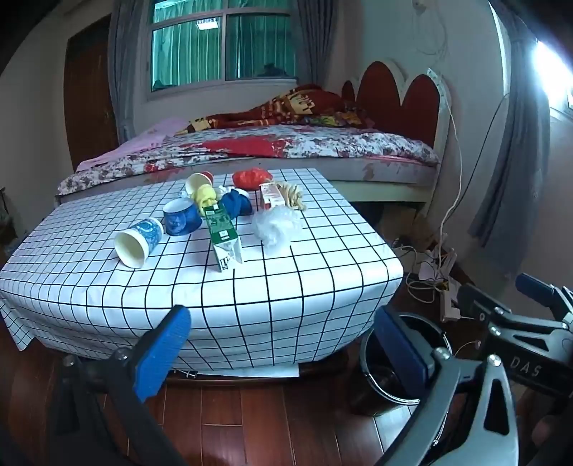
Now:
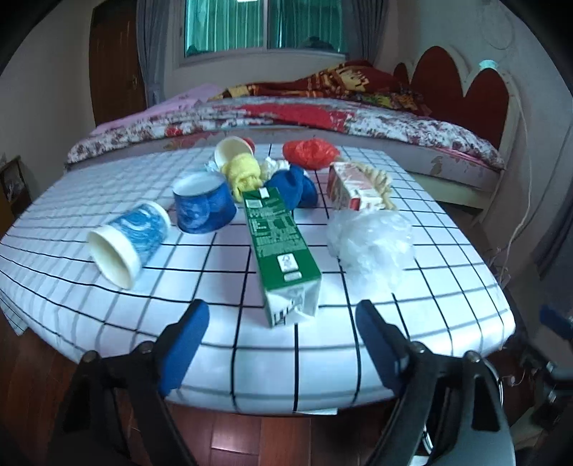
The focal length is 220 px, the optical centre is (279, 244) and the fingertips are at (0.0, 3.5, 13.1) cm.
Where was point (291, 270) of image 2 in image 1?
[224, 236]
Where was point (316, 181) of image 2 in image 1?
[254, 198]
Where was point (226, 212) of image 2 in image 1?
[195, 223]
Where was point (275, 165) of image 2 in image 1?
[225, 190]
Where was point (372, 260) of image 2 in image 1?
[274, 233]
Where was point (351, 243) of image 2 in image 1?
[261, 226]
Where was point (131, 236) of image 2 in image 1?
[144, 234]
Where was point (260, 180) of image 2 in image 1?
[215, 201]
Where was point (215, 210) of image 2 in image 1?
[189, 220]
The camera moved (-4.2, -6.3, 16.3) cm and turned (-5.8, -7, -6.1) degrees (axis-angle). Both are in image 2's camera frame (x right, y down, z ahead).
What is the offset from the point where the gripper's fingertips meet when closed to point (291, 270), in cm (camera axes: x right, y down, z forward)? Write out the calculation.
Match in image 1: (224, 236)
Lens distortion: small
Without the rotation = (224, 236) rotated by (5.8, 7, 6.1) degrees = (254, 210)
Disparity in y = 210 − 270 = -60 px
Pixels from centre = 210 − 244 = -34 px
Depth = (focal length × move down − pixels from centre × move ahead) / disparity = (220 × (-6.3) − (-34) × 16.3) / (-60) = (-1386 − (-554.2)) / (-60) = -831.8 / (-60) = 13.9 cm
Right of the camera = (x − centre x) × depth / focal length = (291 − 279) × 13.9 / 220 = 0.8 cm
Down from the camera = (y − centre y) × depth / focal length = (270 − 244) × 13.9 / 220 = 1.6 cm
Offset = (right, down, depth) − fingertips = (0.8, 1.6, 13.9) − (0.0, 3.5, 13.1) = (0.8, -1.9, 0.8) cm
Between the fingers? maybe
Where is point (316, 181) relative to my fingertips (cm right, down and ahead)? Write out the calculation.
Match in image 1: (254, 198)
Lens distortion: too large to triangulate
Depth by eye ≈ 35.1 cm
Right of the camera ≈ 6.2 cm
Down from the camera ≈ -10.4 cm
Offset = (right, down, depth) − fingertips = (6.2, -10.4, 35.1) − (0.0, 3.5, 13.1) = (6.2, -13.9, 22.0) cm
Between the fingers? no
